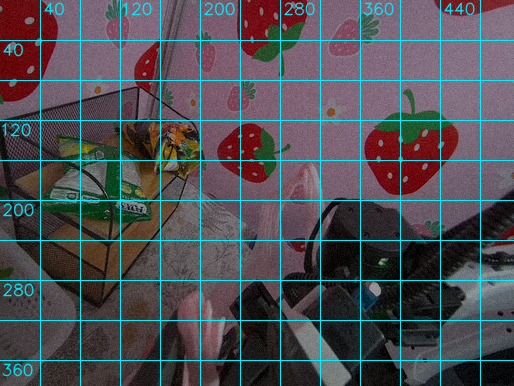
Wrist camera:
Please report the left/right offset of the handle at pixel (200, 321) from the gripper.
left: 1.1cm
